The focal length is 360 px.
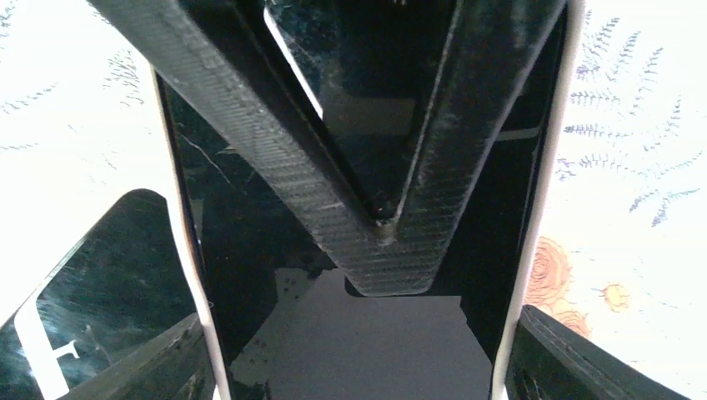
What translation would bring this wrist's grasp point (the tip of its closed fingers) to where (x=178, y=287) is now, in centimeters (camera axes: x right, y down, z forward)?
(-7.6, 0.2, 5.4)

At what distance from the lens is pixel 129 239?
0.479 ft

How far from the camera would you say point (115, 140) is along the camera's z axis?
15.8 cm

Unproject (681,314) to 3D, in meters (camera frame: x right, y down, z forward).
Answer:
(0.203, 0.069, 0.221)

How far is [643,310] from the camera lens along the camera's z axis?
215mm

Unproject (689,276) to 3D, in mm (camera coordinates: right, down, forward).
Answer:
(212, 46, 224)

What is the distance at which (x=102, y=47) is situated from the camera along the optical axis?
159mm

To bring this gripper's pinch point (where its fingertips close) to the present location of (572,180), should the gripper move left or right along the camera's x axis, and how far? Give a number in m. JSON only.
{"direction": "right", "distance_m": 0.126}

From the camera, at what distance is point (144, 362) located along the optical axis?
0.227ft

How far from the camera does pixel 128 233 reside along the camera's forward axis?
14.6 centimetres

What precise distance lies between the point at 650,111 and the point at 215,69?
0.277 meters

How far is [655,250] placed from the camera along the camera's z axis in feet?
0.721

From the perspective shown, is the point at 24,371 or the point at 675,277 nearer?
the point at 24,371

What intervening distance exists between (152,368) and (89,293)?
0.317ft

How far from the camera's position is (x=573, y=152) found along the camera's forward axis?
21.1 centimetres

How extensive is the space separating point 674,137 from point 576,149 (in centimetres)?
7.7

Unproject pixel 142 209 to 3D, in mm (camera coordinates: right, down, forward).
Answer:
(-88, 3, 148)

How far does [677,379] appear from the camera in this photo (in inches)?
8.54

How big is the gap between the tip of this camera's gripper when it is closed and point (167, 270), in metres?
0.097

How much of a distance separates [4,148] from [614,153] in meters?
0.314

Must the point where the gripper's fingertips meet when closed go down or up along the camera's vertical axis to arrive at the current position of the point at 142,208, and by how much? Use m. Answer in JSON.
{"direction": "up", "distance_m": 0.032}

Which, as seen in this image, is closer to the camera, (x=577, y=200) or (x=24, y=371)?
(x=24, y=371)

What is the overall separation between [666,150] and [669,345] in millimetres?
122

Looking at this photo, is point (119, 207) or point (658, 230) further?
point (658, 230)

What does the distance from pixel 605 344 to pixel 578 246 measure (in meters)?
0.060
